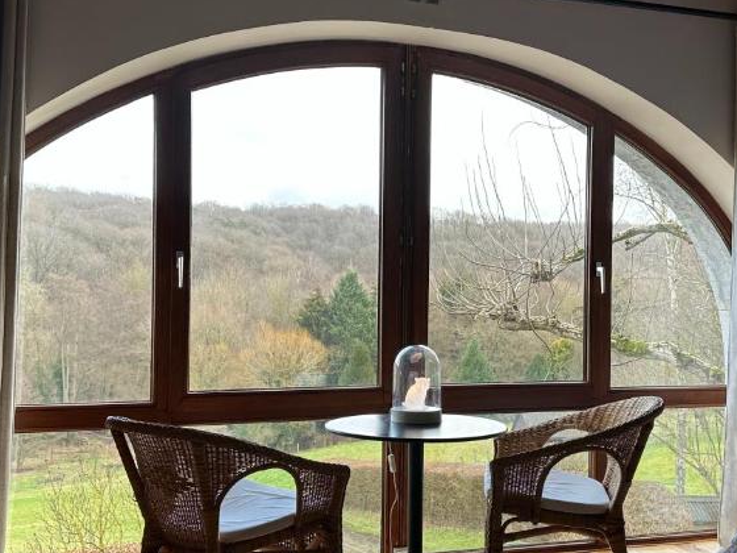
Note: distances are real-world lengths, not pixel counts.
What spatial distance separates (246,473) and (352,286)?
143 cm

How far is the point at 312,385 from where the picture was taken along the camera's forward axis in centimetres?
397

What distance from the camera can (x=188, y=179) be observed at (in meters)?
3.82

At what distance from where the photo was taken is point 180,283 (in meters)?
3.78

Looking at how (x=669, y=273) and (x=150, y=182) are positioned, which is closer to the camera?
(x=150, y=182)

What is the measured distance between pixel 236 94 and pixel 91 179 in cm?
64

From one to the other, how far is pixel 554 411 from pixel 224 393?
1.41 meters

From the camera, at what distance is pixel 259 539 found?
280 centimetres

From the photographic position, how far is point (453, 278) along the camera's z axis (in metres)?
4.16

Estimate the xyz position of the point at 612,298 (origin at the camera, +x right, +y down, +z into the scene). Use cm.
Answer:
(107, 9, 437)

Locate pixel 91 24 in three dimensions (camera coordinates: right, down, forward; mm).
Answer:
(-925, -843, 3448)

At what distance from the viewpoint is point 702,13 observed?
13.7 ft

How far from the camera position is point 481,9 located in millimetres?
3912

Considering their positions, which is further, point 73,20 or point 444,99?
point 444,99

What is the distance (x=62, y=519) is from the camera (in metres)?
3.72

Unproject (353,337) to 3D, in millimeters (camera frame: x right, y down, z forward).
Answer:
(-59, 244, 4035)

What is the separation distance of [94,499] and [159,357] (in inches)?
22.6

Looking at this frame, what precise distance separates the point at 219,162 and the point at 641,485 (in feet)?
7.57

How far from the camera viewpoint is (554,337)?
430cm

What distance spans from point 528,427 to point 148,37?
2006 mm

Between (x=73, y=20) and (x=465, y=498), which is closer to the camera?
(x=73, y=20)
